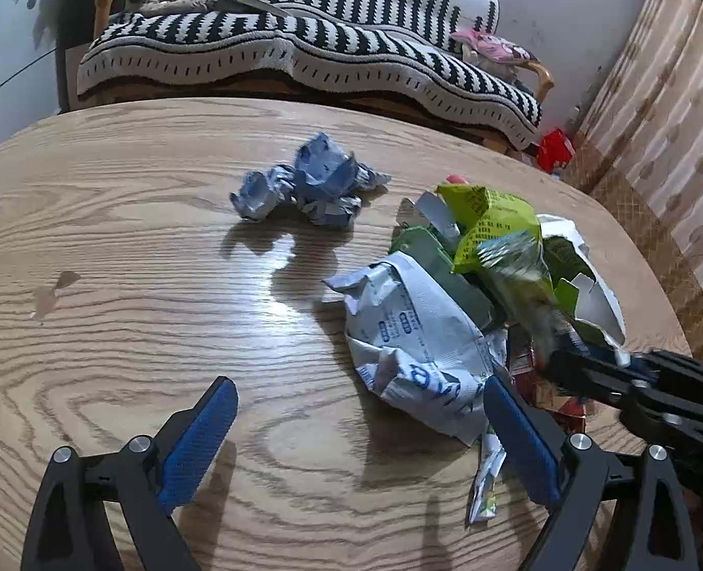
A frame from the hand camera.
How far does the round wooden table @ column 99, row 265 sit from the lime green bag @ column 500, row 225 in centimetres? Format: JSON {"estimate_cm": 24.4}
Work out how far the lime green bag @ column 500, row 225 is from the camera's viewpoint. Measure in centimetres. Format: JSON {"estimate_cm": 16.1}
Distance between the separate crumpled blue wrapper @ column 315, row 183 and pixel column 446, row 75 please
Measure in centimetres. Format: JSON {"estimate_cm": 96.5}
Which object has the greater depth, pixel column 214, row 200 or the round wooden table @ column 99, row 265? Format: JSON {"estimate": "pixel column 214, row 200"}
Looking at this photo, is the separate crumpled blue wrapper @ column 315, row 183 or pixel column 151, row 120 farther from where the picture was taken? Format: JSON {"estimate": "pixel column 151, row 120"}
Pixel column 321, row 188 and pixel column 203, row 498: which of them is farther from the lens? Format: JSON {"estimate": "pixel column 321, row 188"}
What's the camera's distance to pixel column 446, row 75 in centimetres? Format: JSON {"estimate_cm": 81.8}
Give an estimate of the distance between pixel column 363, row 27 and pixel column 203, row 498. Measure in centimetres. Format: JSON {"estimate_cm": 146.4}
